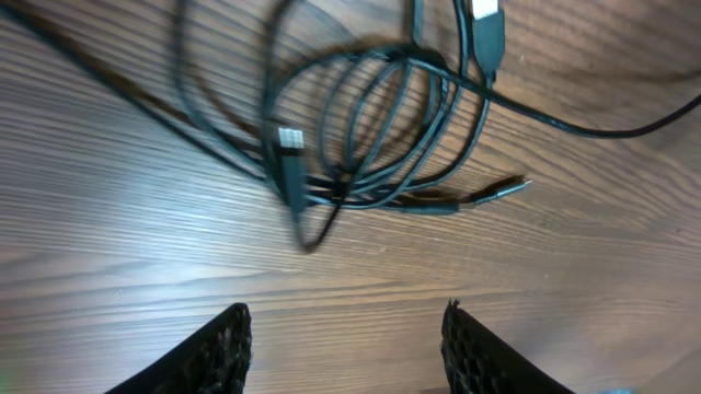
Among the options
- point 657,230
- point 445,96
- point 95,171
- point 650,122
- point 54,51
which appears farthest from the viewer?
point 657,230

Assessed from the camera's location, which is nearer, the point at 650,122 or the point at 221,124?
the point at 221,124

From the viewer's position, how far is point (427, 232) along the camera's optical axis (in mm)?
254

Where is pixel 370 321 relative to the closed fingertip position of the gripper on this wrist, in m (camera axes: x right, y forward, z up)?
(0.017, 0.209, -0.072)

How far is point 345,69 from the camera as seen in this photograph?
0.167 metres

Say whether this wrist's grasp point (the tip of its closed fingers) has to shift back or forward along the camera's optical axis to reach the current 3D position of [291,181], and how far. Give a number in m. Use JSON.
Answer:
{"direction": "forward", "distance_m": 0.095}

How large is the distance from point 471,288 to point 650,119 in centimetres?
18.5

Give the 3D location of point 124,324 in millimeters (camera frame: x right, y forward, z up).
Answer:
(-145, 225, -81)

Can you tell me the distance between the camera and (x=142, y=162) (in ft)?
0.544

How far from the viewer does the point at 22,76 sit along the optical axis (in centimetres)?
13.3

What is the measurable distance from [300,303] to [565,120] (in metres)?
0.219

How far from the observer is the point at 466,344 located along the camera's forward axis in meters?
0.077

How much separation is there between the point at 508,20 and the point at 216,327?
18.5 centimetres

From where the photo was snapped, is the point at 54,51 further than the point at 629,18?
No

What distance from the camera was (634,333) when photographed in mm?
524

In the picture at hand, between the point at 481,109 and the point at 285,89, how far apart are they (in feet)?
0.364

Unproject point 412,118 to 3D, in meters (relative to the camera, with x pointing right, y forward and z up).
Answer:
(0.033, 0.193, 0.043)

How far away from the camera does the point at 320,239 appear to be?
0.750 ft

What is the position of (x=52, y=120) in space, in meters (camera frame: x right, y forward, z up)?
(-0.123, 0.145, 0.032)

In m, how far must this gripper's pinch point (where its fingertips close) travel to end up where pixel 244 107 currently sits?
0.113

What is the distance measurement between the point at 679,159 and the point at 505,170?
17.4 centimetres

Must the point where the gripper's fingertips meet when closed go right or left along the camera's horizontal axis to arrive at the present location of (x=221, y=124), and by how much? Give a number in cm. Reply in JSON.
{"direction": "left", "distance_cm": 6.0}

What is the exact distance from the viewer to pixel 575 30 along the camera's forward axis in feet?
0.618

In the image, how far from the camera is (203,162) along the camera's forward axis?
17.4 cm

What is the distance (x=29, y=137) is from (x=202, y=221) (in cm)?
8.1

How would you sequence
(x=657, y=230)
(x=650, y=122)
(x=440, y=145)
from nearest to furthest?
(x=440, y=145) → (x=650, y=122) → (x=657, y=230)

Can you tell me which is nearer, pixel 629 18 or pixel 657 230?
pixel 629 18
